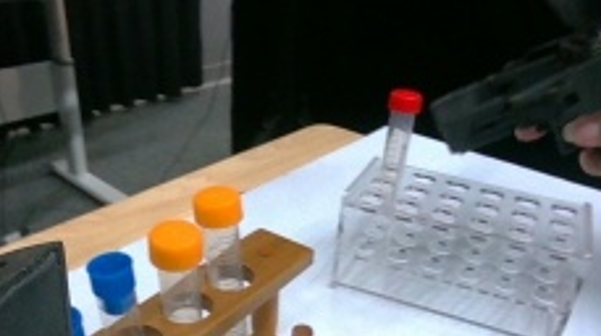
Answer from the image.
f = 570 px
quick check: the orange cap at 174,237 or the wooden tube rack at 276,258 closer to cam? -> Pretty sure it's the orange cap.
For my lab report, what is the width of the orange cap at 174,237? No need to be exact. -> roughly 2 centimeters
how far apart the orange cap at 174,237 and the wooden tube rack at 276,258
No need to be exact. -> ~7 centimeters
